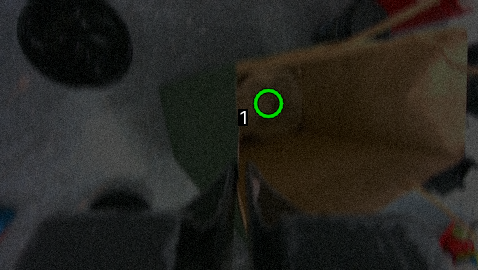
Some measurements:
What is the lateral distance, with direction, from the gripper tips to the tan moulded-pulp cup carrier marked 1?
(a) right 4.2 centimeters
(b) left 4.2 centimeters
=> (a) right 4.2 centimeters
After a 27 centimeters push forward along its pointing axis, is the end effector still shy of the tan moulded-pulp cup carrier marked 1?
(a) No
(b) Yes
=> (a) No
